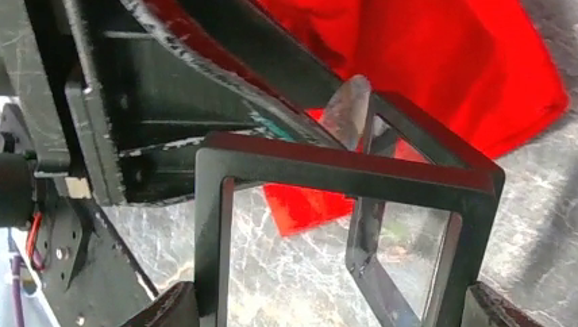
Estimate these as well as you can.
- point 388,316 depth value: 0.152 m.
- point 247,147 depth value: 0.133 m.
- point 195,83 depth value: 0.189 m.
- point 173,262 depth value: 0.367 m.
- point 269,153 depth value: 0.133 m.
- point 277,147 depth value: 0.135 m.
